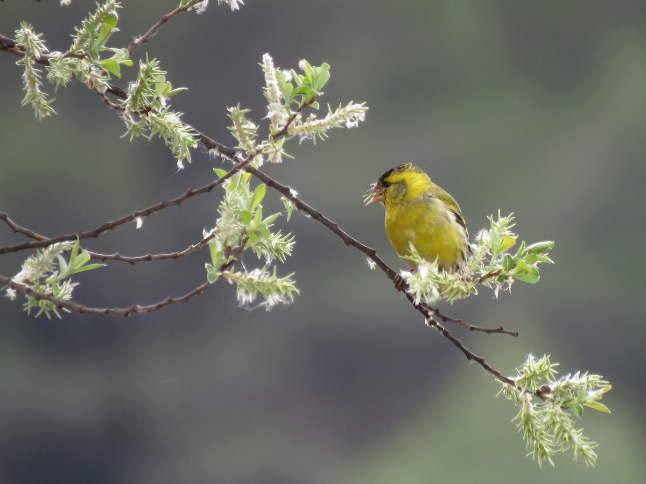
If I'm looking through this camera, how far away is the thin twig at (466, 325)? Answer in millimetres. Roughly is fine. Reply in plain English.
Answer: The camera depth at the thin twig at (466, 325) is 601 mm.
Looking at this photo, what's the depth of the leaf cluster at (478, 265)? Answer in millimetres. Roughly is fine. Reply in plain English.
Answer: From the viewpoint of this photo, the leaf cluster at (478, 265) is 590 mm away.
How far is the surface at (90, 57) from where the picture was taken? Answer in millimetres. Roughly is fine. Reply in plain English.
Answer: The camera depth at the surface at (90, 57) is 551 mm.
